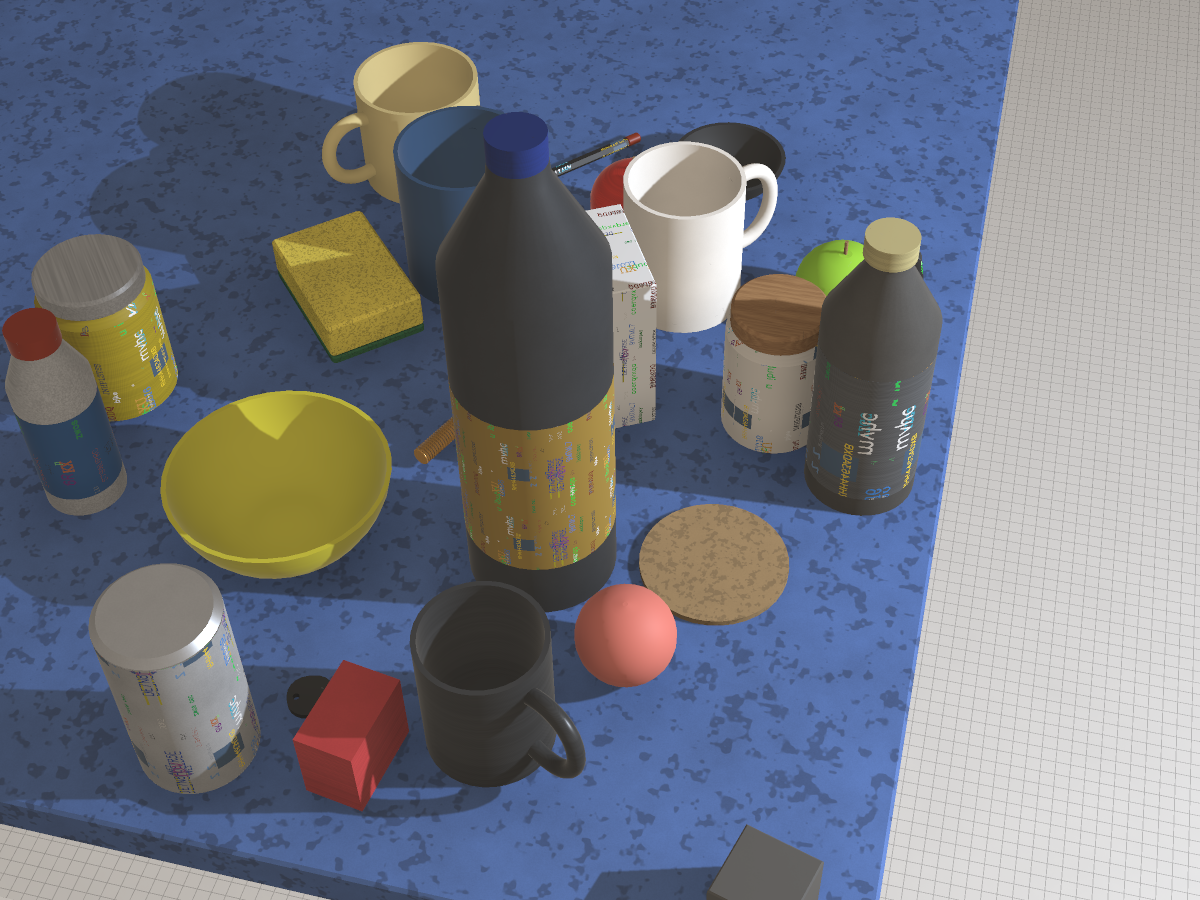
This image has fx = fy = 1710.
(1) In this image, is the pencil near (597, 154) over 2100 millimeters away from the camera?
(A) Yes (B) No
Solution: (B) No
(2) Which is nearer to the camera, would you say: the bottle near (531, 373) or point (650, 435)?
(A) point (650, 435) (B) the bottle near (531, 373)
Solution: (B) the bottle near (531, 373)
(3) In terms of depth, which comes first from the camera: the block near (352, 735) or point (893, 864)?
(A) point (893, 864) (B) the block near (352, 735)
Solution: (B) the block near (352, 735)
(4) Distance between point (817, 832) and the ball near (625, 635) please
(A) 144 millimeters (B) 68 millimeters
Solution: (A) 144 millimeters
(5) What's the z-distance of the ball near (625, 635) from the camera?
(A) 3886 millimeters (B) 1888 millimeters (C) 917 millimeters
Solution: (C) 917 millimeters
